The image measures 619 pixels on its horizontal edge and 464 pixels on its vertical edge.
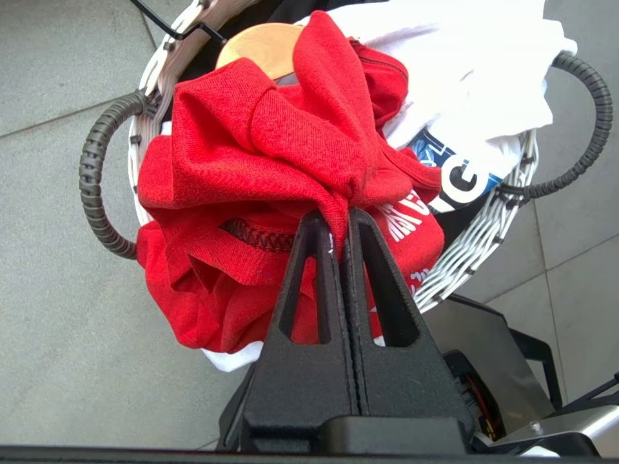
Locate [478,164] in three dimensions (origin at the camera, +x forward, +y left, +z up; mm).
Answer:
(386, -154, 62)

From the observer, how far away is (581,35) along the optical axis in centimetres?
78.7

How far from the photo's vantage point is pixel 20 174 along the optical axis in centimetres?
61.1

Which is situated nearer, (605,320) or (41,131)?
(41,131)

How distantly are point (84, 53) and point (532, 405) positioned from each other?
852 mm

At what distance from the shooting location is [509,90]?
0.373 m

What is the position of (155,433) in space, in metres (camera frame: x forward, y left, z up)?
(0.759, 0.287, -0.373)

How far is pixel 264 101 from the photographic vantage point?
0.463ft

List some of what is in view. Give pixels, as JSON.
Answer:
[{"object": "red garment", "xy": [273, 167]}]

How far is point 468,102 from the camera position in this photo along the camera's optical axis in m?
0.395

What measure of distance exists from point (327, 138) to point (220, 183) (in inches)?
1.55

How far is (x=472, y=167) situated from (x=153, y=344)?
0.603 meters

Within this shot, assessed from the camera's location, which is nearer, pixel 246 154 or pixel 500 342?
pixel 246 154

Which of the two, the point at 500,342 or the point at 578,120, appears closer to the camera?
the point at 500,342

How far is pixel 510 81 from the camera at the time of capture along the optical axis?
37.6cm

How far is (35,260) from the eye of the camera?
0.640 metres

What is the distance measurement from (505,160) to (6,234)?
0.686 m

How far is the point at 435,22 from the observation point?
1.283ft
